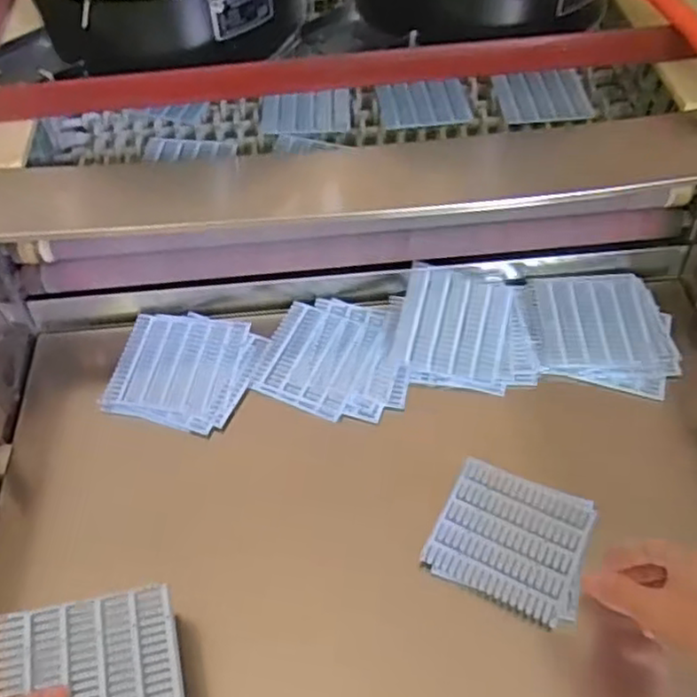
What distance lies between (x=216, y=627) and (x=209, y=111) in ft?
2.26

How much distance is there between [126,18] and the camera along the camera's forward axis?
2.317 ft

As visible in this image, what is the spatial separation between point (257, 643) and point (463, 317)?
57.2 cm

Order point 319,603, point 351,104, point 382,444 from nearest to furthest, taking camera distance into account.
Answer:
point 351,104, point 319,603, point 382,444

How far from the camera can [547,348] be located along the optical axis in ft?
2.21

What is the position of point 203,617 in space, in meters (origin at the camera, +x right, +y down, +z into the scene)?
(-0.202, 0.376, 0.935)

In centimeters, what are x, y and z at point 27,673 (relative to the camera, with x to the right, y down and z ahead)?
(-21.0, 21.3, 43.5)

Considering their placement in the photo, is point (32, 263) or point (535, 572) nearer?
point (535, 572)

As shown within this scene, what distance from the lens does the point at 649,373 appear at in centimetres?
65.3

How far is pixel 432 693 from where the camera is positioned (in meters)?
0.91

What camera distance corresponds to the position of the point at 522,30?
785mm

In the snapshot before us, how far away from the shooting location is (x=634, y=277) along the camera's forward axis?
2.398 ft

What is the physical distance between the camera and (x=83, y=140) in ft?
2.73

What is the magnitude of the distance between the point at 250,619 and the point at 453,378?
52.3cm

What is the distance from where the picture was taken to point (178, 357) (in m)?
0.67

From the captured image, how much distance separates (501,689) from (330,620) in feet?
0.82

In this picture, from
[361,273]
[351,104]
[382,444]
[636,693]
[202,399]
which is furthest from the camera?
[382,444]

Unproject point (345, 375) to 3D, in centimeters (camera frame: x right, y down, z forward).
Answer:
(-0.3, 2.6, 66.0)

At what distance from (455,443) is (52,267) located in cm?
69.1

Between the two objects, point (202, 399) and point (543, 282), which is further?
point (543, 282)

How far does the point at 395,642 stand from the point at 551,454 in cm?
38.9

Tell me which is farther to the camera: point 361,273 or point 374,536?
point 374,536

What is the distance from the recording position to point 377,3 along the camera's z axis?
0.79 metres
